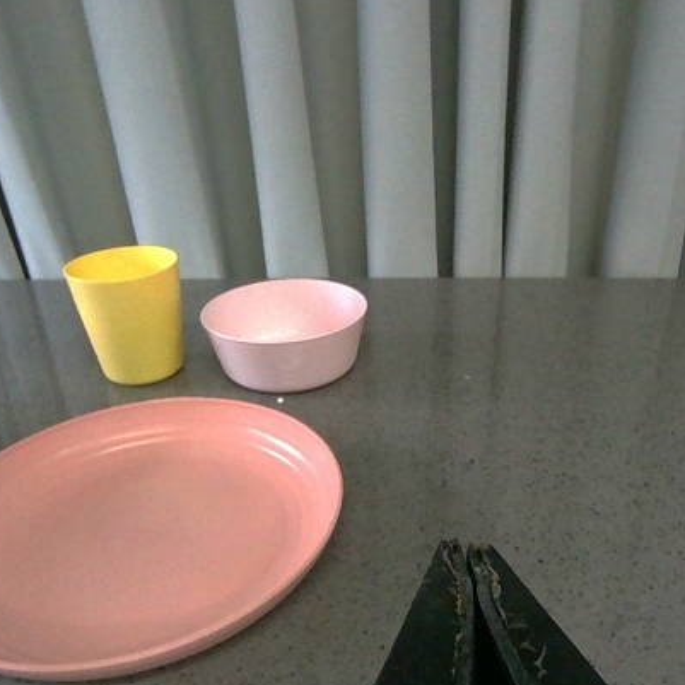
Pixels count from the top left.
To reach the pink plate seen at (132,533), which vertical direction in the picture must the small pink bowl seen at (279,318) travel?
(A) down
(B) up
A
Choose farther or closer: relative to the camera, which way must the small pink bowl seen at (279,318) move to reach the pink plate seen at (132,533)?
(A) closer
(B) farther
A
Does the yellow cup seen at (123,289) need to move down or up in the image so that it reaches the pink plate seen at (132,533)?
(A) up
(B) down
B
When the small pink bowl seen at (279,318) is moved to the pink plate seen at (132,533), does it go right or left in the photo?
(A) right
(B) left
B
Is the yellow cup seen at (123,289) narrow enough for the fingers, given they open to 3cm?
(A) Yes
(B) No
B
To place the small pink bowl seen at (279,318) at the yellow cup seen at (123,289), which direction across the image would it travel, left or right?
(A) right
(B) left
B
